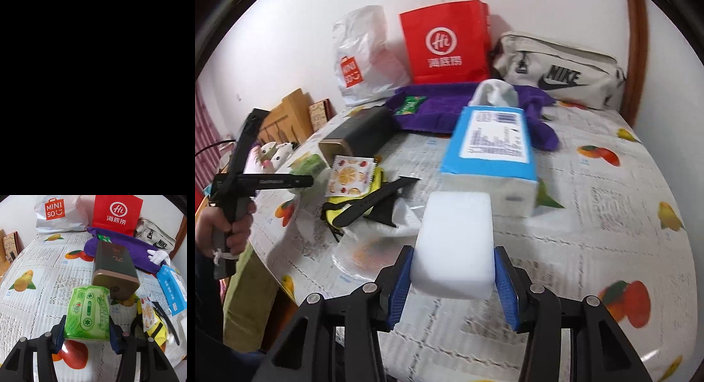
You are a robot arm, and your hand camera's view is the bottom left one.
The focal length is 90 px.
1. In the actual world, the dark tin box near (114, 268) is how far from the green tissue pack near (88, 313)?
About 3.2 in.
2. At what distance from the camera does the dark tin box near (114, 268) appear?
About 5.4 in.
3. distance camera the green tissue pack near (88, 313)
About 3.9 in.
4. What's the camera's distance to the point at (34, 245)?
About 10.1 in.
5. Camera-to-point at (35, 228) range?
About 15.7 in.
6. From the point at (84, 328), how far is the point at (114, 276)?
About 3.3 in.
